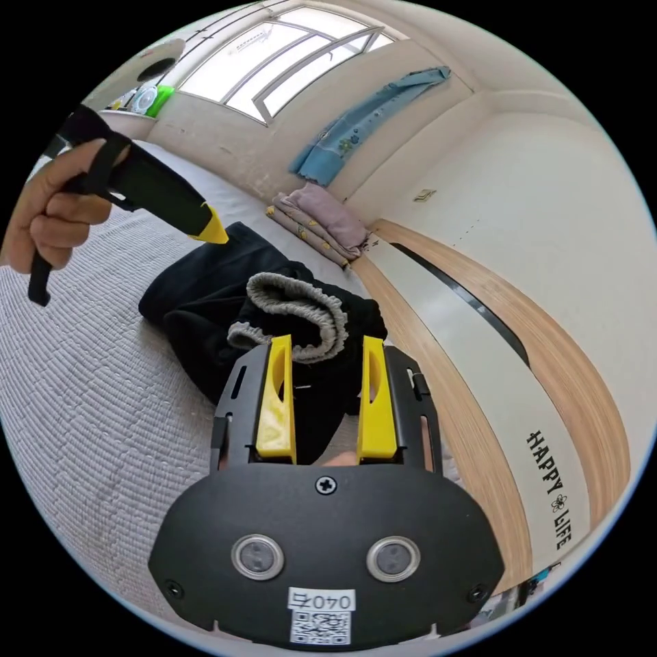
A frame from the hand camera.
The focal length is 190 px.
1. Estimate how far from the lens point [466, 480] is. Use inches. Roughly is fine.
15 inches
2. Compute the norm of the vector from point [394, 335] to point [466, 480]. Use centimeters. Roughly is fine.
67 centimeters
